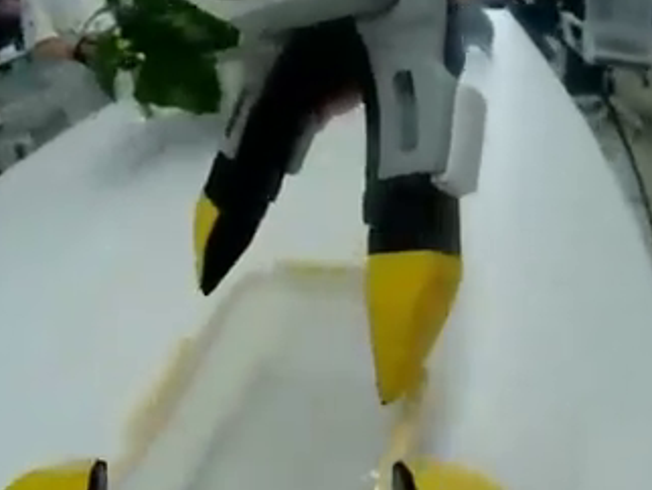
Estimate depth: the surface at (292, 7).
approx. 5.1 inches
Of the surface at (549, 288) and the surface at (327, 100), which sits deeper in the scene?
the surface at (549, 288)
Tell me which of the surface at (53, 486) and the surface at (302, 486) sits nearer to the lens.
the surface at (53, 486)
